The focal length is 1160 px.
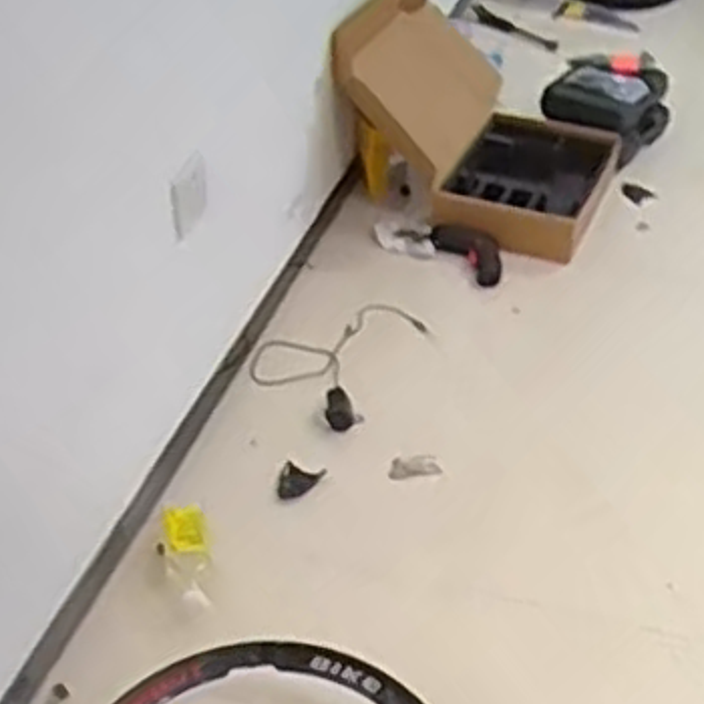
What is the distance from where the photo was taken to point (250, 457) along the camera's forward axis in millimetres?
1598

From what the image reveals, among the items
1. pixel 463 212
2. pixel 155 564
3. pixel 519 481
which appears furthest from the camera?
pixel 463 212

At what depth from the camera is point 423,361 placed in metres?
1.80

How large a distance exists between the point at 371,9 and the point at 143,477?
1.01 m

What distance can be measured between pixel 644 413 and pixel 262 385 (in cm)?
57.0

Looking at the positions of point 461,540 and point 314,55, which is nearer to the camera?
point 461,540

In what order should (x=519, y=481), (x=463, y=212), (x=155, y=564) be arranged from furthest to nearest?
1. (x=463, y=212)
2. (x=519, y=481)
3. (x=155, y=564)

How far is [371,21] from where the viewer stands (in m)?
2.12

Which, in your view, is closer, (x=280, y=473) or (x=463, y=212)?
(x=280, y=473)

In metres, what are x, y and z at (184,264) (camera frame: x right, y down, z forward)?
(-0.221, -0.114, 1.564)

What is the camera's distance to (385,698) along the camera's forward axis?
115.1cm

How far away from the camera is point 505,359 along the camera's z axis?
1.80 meters

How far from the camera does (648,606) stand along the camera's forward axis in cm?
137.2

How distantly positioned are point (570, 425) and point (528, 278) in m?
0.39

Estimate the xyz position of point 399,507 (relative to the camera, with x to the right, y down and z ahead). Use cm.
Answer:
(6.3, 20.8, 152.9)

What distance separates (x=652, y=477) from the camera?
157.4cm

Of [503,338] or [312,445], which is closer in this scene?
[312,445]

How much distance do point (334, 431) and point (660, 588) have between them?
1.703 feet

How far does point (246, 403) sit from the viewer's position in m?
1.71

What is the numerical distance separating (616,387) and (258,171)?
0.65 m

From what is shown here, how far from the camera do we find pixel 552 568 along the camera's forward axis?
4.681 ft

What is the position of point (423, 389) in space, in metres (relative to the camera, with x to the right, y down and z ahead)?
(0.108, 0.057, 1.749)

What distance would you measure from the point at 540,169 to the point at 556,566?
916 mm
